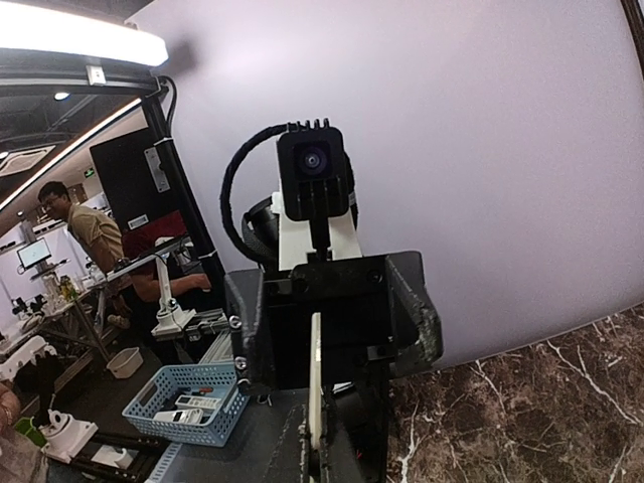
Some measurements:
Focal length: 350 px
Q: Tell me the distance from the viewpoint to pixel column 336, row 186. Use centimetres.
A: 19.2
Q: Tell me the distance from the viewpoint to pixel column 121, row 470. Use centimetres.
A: 57.5
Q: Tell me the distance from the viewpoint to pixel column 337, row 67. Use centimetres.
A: 54.9
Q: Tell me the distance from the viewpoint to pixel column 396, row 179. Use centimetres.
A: 59.8
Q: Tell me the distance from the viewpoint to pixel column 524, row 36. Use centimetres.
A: 46.6
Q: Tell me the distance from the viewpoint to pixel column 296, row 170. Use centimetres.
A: 18.8
